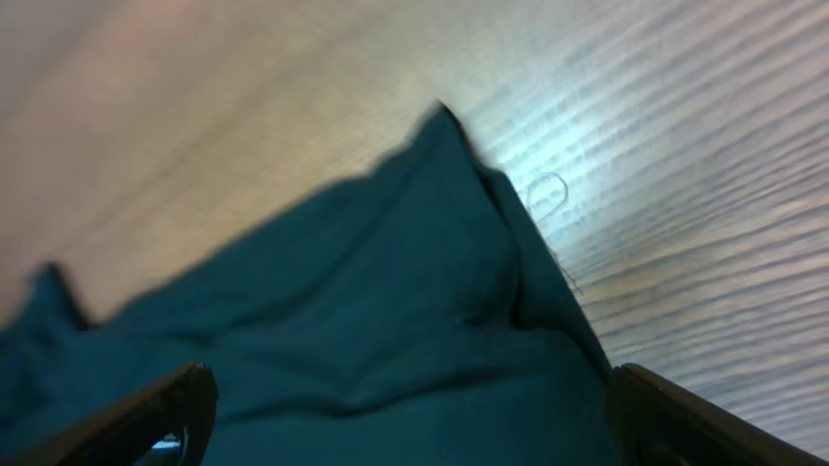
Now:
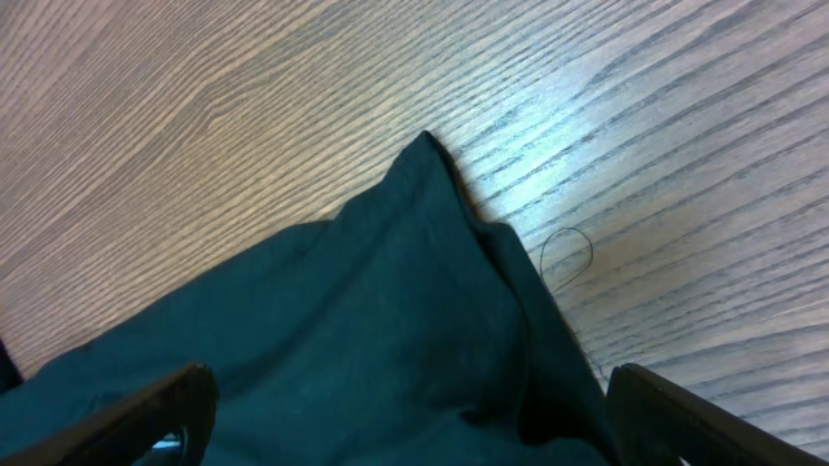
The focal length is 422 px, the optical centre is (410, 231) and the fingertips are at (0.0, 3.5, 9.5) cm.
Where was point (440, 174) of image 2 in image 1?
[451, 134]
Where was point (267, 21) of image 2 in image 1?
[312, 20]
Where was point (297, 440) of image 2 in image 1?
[331, 354]
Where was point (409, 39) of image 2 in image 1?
[425, 32]
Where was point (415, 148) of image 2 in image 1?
[430, 117]
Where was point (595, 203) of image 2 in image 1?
[568, 153]
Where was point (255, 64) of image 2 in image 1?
[302, 54]
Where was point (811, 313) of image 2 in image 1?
[725, 229]
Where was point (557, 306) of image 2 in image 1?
[541, 234]
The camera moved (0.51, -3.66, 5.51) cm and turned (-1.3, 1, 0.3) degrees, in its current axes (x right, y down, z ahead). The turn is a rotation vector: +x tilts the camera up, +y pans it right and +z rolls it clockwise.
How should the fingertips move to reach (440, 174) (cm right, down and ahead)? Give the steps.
Same point in image 1: (451, 134)
Lens distortion: small
With the camera's turn undone = (451, 134) rotated by (1.3, -1, -0.3) degrees = (443, 124)
Parallax in y = 124 - 174 = -50 px
Pixels from centre = 124 - 231 = -107 px
Depth = (focal length × move down - pixels from centre × move ahead) / parallax = (422 × (-3.66) - (-107) × 5.51) / (-50) = (-1544.52 - (-589.57)) / (-50) = -954.95 / (-50) = 19.1 cm
Right of the camera = (x - centre x) × depth / focal length = (440 - 410) × 19.1 / 422 = 1.4 cm
Down from the camera = (y - centre y) × depth / focal length = (174 - 231) × 19.1 / 422 = -2.6 cm
Offset = (right, down, depth) - fingertips = (1.4, -2.6, 19.1) - (0.0, 3.5, 9.5) = (1.4, -6.1, 9.6) cm
If I closed now, would that point be between the fingertips? no
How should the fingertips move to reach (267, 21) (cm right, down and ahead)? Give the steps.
Same point in image 1: (312, 20)
Lens distortion: small
With the camera's turn undone = (312, 20) rotated by (1.3, -1, -0.3) degrees = (302, 8)
Parallax in x = 302 - 267 = 35 px
Pixels from centre = 302 - 410 = -108 px
Depth = (focal length × move right - pixels from centre × move ahead) / parallax = (422 × 0.51 - (-108) × 5.51) / 35 = (215.22 - (-595.08)) / 35 = 810.3 / 35 = 23.2 cm
Right of the camera = (x - centre x) × depth / focal length = (267 - 410) × 23.2 / 422 = -7.9 cm
Down from the camera = (y - centre y) × depth / focal length = (21 - 231) × 23.2 / 422 = -11.5 cm
Offset = (right, down, depth) - fingertips = (-7.9, -11.5, 23.2) - (0.0, 3.5, 9.5) = (-7.9, -15.0, 13.7) cm
If I closed now, would that point be between the fingertips? no
